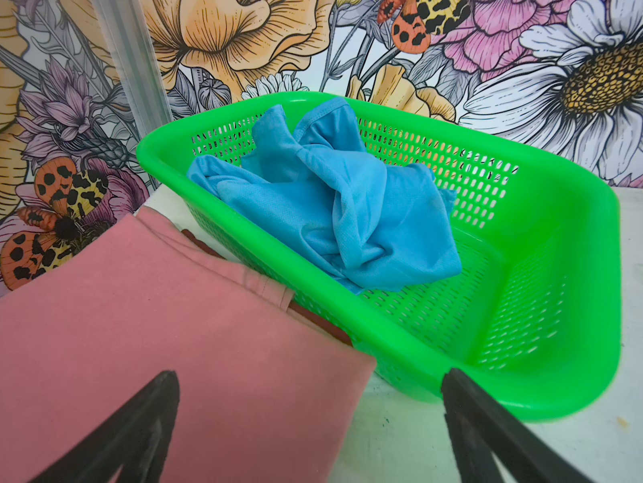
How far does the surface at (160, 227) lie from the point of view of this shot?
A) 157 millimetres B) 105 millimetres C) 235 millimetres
C) 235 millimetres
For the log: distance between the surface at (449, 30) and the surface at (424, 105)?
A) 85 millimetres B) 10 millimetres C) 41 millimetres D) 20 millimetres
A) 85 millimetres
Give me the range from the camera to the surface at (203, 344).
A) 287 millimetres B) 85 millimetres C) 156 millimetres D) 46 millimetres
C) 156 millimetres
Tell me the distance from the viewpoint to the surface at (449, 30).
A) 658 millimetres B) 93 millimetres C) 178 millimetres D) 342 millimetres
D) 342 millimetres
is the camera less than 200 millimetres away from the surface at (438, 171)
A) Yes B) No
B) No
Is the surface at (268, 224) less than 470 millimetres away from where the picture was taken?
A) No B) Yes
B) Yes
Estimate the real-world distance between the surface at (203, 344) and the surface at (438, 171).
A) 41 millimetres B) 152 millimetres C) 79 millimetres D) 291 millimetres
D) 291 millimetres
